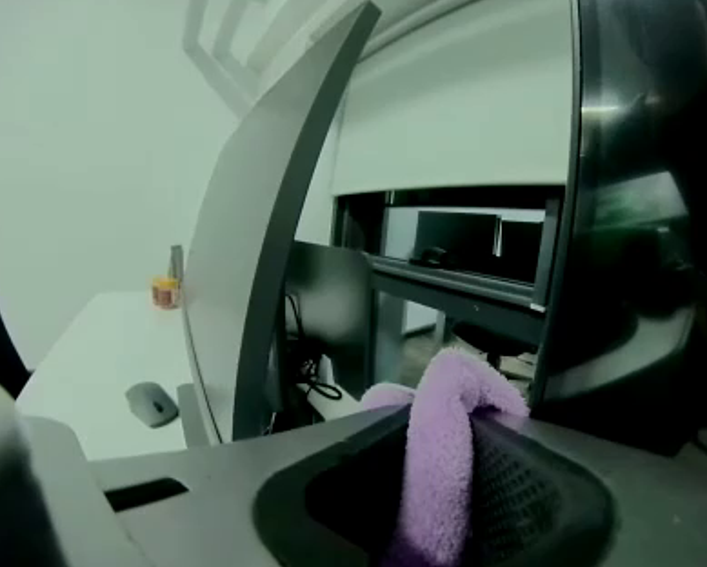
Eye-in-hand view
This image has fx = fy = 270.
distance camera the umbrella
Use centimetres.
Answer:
I can't tell, because I don't see any umbrella.
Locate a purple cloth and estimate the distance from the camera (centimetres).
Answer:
(433, 482), 8.0 centimeters
